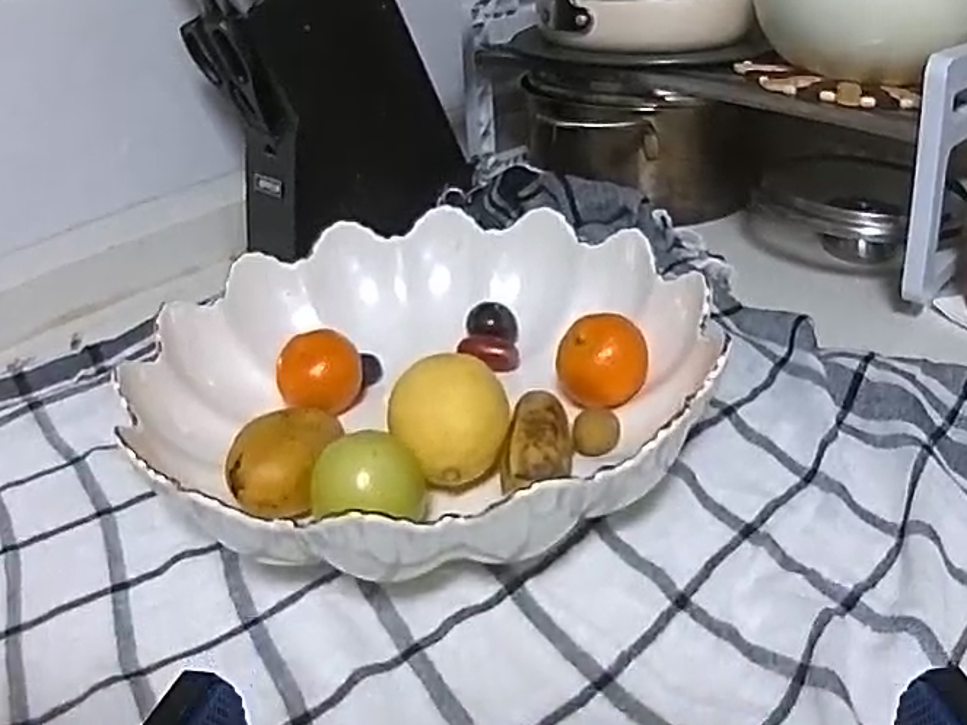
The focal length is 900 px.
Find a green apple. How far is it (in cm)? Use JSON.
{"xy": [369, 476], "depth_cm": 35.3}
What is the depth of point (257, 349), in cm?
47.6
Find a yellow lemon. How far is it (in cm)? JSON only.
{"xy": [448, 420], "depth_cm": 37.8}
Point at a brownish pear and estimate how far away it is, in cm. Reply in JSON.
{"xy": [274, 460], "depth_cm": 36.8}
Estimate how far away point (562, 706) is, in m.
0.31
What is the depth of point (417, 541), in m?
0.31
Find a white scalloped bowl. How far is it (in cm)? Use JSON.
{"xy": [207, 374], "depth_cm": 44.5}
